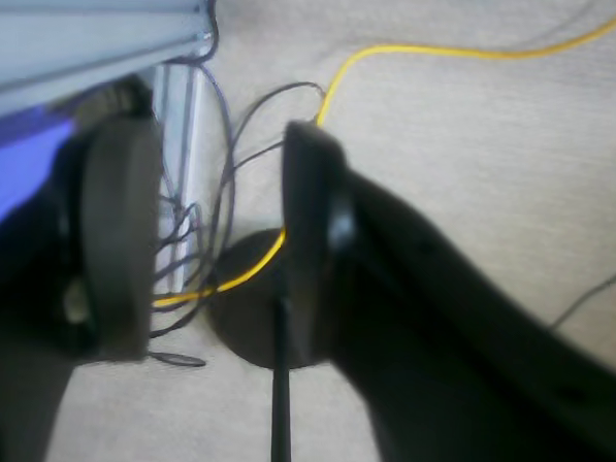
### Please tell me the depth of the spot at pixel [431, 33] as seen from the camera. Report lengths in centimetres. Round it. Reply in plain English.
The camera is separated from the spot at pixel [431, 33] by 41 cm.

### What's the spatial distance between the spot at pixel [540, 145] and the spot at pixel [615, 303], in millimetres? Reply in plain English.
The direct distance between the spot at pixel [540, 145] and the spot at pixel [615, 303] works out to 147 mm.

